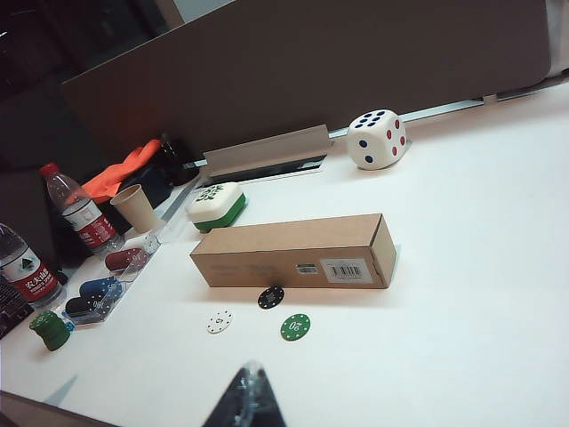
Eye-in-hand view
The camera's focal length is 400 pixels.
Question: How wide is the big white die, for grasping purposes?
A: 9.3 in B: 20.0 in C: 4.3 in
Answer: C

